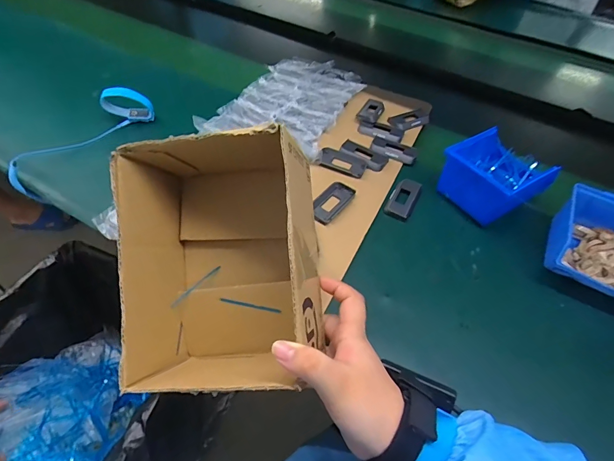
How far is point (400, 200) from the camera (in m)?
0.53
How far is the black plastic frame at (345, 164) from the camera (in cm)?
58.1
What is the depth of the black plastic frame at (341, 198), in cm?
52.4
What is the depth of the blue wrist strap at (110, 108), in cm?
57.4
